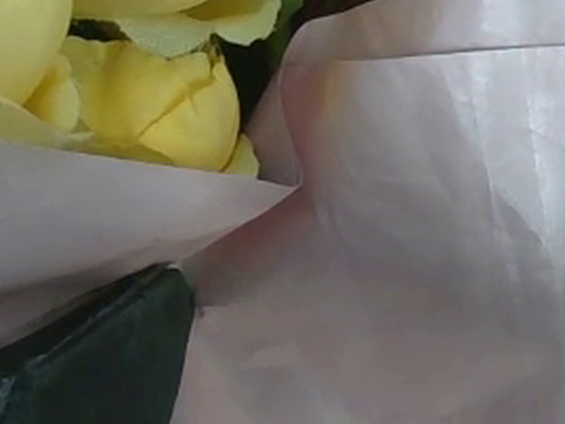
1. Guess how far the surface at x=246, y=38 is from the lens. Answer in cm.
13.1cm.
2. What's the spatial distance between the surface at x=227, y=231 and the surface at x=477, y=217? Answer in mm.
37mm.
